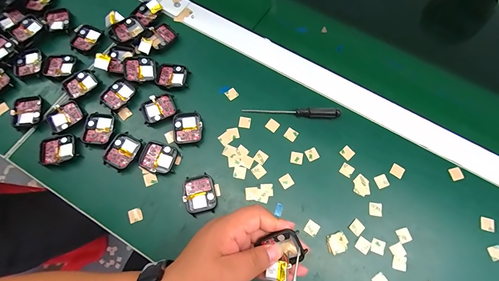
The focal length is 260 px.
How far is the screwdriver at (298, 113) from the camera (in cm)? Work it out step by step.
Edge pixels: (242, 111), (340, 111)
True span across the view: about 13.5 cm
Apparent span = 340 - 242 = 98 px
Distance from the camera = focal length * true span / apparent span = 260 * 13.5 / 98 = 35.8 cm
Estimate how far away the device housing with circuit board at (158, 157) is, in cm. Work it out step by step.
Edge pixels: (141, 153), (174, 162)
True span across the view: about 4.4 cm
Apparent span = sqrt((174 - 141)^2 + (162 - 153)^2) = 34 px
Distance from the camera = focal length * true span / apparent span = 260 * 4.4 / 34 = 33.6 cm
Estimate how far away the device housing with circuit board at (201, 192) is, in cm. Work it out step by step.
Edge pixels: (194, 176), (203, 211)
True span across the view: about 4.5 cm
Apparent span = sqrt((203 - 194)^2 + (211 - 176)^2) = 36 px
Distance from the camera = focal length * true span / apparent span = 260 * 4.5 / 36 = 32.5 cm
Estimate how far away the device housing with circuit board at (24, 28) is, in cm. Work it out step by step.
Edge pixels: (15, 40), (40, 21)
True span across the view: about 4.6 cm
Apparent span = sqrt((40 - 15)^2 + (40 - 21)^2) = 31 px
Distance from the camera = focal length * true span / apparent span = 260 * 4.6 / 31 = 38.6 cm
